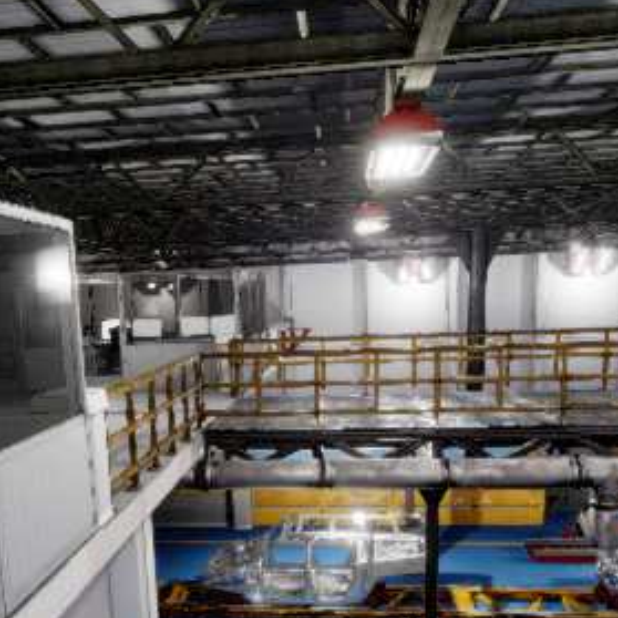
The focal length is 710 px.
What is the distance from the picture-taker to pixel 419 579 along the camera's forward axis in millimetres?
15599

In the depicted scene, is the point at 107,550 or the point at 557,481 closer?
the point at 107,550

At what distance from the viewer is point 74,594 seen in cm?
591

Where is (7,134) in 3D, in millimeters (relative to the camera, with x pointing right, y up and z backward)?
(-4747, 2648, -11348)

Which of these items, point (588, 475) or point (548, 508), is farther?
point (548, 508)

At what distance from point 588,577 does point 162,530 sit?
11.0 m

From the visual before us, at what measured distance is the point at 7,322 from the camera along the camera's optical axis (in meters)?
30.5

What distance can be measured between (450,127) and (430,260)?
21.9 m

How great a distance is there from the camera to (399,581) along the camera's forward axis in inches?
609

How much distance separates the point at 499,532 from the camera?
1878 centimetres

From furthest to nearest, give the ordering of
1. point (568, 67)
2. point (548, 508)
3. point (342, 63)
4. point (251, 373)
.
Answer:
point (548, 508), point (251, 373), point (568, 67), point (342, 63)

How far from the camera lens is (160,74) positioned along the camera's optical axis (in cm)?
547

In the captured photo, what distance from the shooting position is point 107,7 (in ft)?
23.5

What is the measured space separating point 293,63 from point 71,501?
4045 millimetres

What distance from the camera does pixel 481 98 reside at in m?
11.4

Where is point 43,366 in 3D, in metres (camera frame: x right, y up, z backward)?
(-6.85, -1.53, -17.67)

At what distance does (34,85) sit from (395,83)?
3.28m

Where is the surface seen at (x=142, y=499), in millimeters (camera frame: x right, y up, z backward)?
(-2037, -2345, -8254)

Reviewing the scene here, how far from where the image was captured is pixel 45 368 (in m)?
17.7

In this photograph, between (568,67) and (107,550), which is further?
(568,67)

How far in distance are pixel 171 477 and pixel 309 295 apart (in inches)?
1037

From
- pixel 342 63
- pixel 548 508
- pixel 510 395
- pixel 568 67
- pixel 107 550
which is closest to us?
pixel 342 63

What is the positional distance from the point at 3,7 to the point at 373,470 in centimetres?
807
